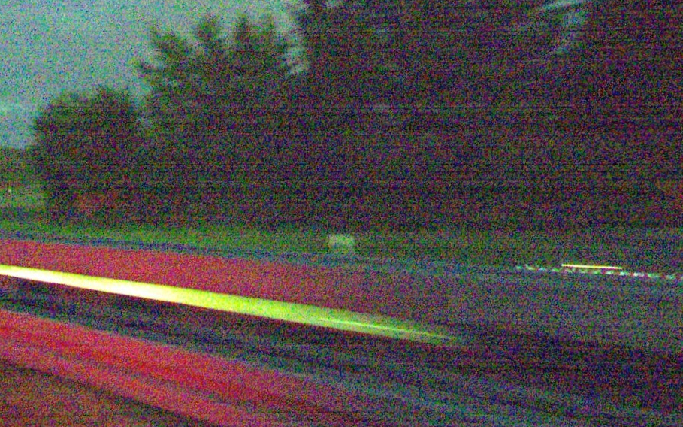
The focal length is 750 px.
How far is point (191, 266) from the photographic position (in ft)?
64.0

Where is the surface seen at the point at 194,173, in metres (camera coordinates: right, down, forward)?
(-6.54, -1.72, 32.98)

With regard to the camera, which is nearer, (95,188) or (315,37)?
(315,37)

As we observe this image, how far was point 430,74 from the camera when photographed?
24.0 metres

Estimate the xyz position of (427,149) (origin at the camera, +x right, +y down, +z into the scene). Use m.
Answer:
(2.76, -2.01, 24.45)

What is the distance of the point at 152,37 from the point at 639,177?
21.8 m

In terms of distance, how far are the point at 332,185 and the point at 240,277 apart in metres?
10.2

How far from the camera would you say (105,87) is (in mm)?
36887

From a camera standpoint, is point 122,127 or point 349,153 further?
point 122,127

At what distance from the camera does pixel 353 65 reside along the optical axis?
26632mm

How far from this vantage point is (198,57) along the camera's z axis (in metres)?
33.9

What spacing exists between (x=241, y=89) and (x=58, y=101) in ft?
35.4

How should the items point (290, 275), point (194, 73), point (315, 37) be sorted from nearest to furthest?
point (290, 275)
point (315, 37)
point (194, 73)

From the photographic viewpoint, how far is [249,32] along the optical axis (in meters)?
30.5

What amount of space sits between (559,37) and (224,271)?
12.8m

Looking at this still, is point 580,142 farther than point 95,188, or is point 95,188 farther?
point 95,188

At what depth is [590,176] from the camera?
21226 millimetres

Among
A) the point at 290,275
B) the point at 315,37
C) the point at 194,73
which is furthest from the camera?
the point at 194,73

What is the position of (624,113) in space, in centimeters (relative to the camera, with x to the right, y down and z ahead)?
(765, -264, 2046)

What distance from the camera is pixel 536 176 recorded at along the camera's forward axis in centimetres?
2225

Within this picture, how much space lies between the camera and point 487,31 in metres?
22.5

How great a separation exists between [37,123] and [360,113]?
19.1 metres

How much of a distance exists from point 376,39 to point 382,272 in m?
9.69
